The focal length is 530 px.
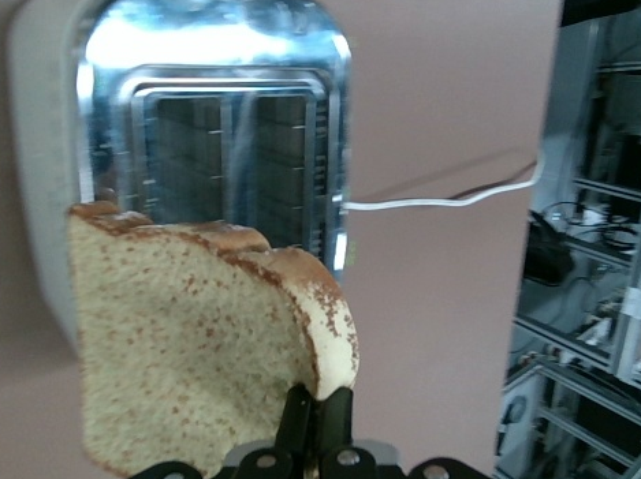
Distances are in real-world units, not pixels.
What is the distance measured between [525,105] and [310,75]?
20.72 inches

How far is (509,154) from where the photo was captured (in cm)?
72.7

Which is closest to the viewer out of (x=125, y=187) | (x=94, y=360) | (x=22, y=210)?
(x=94, y=360)

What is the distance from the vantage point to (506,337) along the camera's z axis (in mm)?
876

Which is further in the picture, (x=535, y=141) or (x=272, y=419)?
(x=535, y=141)

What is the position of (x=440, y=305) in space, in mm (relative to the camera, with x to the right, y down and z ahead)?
(169, 92, 737)

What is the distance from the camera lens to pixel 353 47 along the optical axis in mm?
519

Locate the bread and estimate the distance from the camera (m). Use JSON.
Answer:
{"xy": [196, 351], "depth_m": 0.186}

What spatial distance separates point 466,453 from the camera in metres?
0.915

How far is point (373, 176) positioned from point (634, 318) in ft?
3.645

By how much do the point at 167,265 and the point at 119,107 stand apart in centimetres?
8.9

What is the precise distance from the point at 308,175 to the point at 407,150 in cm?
32.0

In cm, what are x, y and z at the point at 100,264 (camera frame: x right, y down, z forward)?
(-8.5, 0.9, 21.1)

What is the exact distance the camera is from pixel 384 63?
549 mm

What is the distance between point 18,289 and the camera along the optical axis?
0.405m

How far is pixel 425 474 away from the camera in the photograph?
109 mm

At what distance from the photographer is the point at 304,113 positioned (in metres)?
0.299

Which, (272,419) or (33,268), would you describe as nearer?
(272,419)
